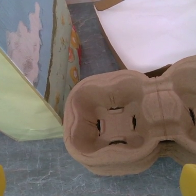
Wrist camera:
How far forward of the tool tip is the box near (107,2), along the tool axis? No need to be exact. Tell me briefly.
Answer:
390 millimetres more.
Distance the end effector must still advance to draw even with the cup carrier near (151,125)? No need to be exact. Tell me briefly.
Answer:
96 millimetres ahead.
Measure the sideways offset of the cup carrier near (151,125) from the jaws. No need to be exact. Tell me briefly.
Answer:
58 millimetres right or so.
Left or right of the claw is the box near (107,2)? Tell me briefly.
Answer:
It's right for the box near (107,2).
